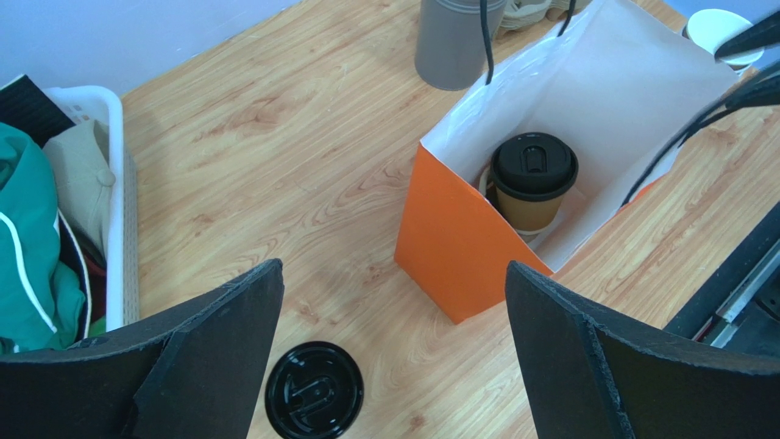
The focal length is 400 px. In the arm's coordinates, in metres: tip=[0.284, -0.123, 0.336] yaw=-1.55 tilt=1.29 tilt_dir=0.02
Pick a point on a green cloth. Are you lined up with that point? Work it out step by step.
Green cloth: at (41, 296)
Going straight down, the gripper lands at: (388, 355)
Error right in the image ≈ -0.285 m
Error up in the image ≈ 0.027 m
Image right, in the arm's axes = (cos(yaw), sin(yaw)) = (cos(-1.55), sin(-1.55)) = (0.021, -1.000)
Image up, in the arm's axes = (-sin(yaw), cos(yaw)) = (1.000, 0.021)
Move = error right × image right + error up × image up = -0.285 × (0.021, -1.000) + 0.027 × (1.000, 0.021) = (0.021, 0.286) m
Goal = tip + move = (0.284, -0.123) + (0.021, 0.286) = (0.305, 0.163) m
Length of the move = √(0.021² + 0.286²) = 0.287 m
Lined up (within 0.02 m)? 0.287 ≥ 0.02, so no
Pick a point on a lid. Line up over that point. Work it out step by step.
Lid: at (315, 380)
Going straight down, the gripper lands at: (388, 355)
Error right in the image ≈ -0.070 m
Error up in the image ≈ -0.031 m
Image right, in the arm's axes = (cos(yaw), sin(yaw)) = (cos(-1.55), sin(-1.55)) = (0.021, -1.000)
Image up, in the arm's axes = (-sin(yaw), cos(yaw)) = (1.000, 0.021)
Move = error right × image right + error up × image up = -0.070 × (0.021, -1.000) + (-0.031) × (1.000, 0.021) = (-0.032, 0.069) m
Goal = tip + move = (0.284, -0.123) + (-0.032, 0.069) = (0.252, -0.054) m
Length of the move = √((-0.032)² + 0.069²) = 0.076 m
Lined up to begin with (within 0.02 m)? 0.076 ≥ 0.02, so no
